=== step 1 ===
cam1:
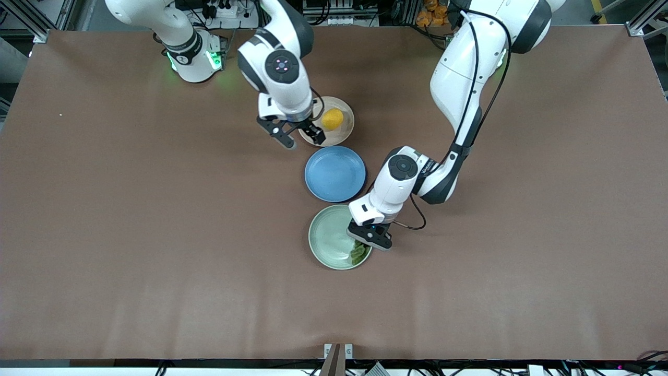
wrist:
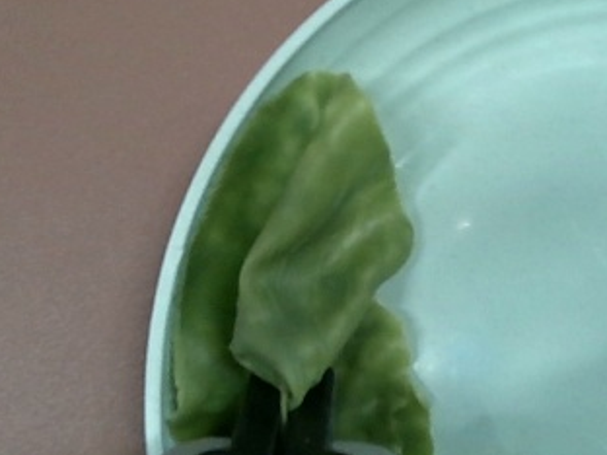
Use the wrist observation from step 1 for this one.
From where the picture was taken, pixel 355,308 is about 14.7 centimetres away.
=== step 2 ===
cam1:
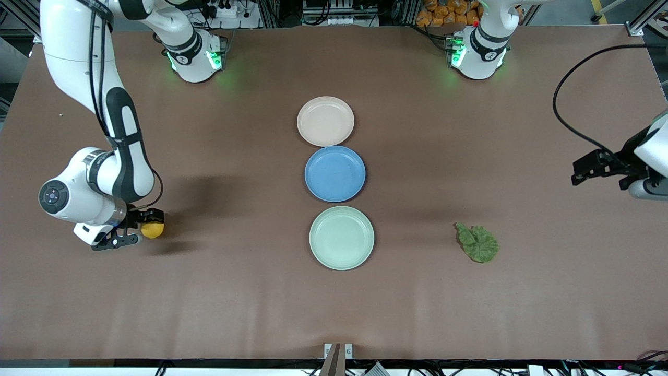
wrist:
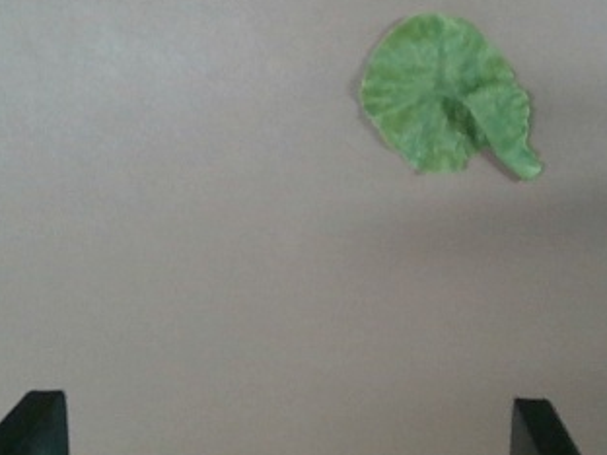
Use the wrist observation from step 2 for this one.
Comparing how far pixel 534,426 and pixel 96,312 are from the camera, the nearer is pixel 534,426.
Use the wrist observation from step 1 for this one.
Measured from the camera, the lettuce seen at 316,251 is 14.6 centimetres away.
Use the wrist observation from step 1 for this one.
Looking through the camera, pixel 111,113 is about 18.2 centimetres away.
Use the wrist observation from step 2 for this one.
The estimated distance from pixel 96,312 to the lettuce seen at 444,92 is 31.1 centimetres.
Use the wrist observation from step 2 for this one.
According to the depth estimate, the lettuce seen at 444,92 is 54.0 centimetres from the camera.
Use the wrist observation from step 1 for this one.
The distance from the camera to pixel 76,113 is 18.3 centimetres.
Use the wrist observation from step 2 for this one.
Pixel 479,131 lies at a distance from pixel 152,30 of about 25.2 centimetres.
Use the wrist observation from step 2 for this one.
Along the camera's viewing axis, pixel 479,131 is 54.5 centimetres out.
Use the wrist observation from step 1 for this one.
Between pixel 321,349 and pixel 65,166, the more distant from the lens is pixel 65,166.
